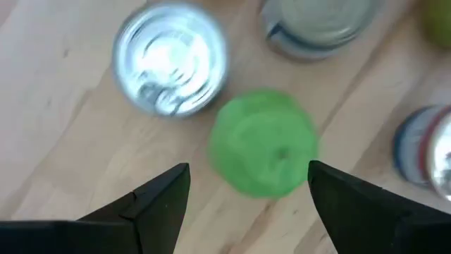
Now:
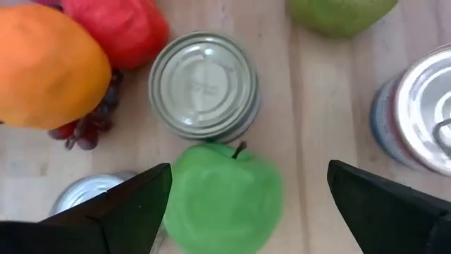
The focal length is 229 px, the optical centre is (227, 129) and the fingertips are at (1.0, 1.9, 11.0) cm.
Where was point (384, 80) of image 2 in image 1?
[435, 103]
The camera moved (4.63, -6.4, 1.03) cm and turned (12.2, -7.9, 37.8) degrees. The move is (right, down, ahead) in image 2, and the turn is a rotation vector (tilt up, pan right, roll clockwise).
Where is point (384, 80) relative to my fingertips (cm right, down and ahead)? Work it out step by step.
In image 1: (435, 103)
Lens distortion: small
Corrected for the turn = (435, 103) rotated by (-12.2, 7.9, -37.8) degrees = (430, 8)
Parallax in y = 8 − 80 = -72 px
Pixels from centre = 8 − 129 = -121 px
Depth = (focal length × move down − pixels from centre × move ahead) / parallax = (229 × (-6.4) − (-121) × 1.03) / (-72) = (-1465.6 − (-124.63)) / (-72) = -1340.97 / (-72) = 18.6 cm
Right of the camera ≈ 12.9 cm
Down from the camera ≈ -4.1 cm
Offset = (right, down, depth) − fingertips = (12.9, -4.1, 18.6) − (1.0, 1.9, 11.0) = (11.9, -6.0, 7.6) cm
Between the fingers? no
